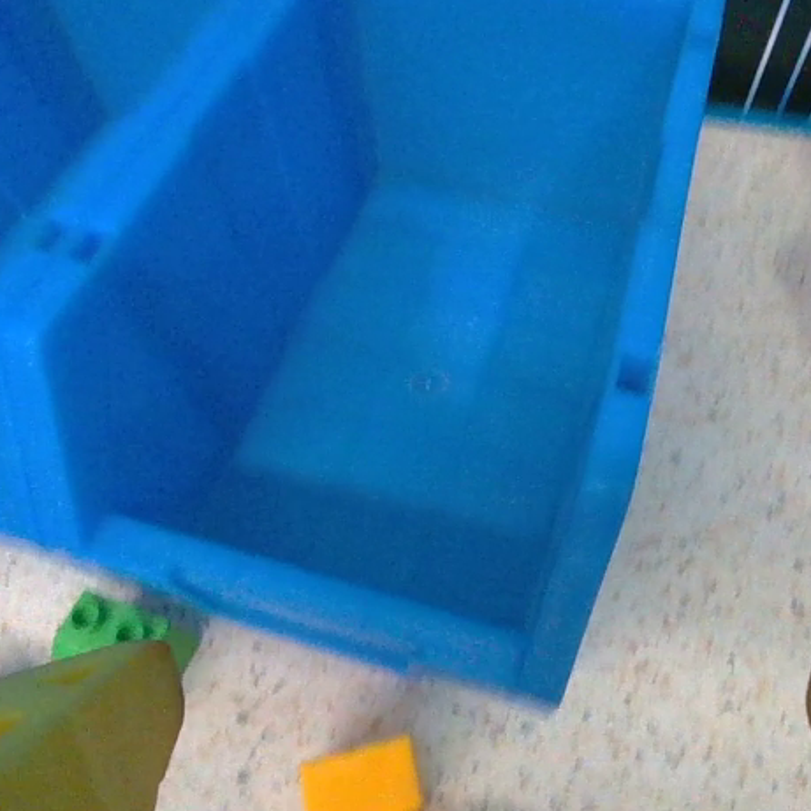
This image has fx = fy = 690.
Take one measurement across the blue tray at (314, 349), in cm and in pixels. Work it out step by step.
Physical span: about 16.5 cm
Edges: (31, 219), (659, 352)
Span in the image = sqrt((659 - 31)^2 + (352 - 219)^2) = 642 px
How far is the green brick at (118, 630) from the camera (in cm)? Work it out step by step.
Physical span: about 4.0 cm
Edges: (64, 624), (197, 639)
Span in the image = sqrt((197 - 64)^2 + (639 - 624)^2) = 134 px
Distance = focal length * physical span / span in the image = 690 * 4.0 / 134 = 20.6 cm
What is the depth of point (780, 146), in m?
0.359
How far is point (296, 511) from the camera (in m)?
0.255
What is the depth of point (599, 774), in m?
0.217
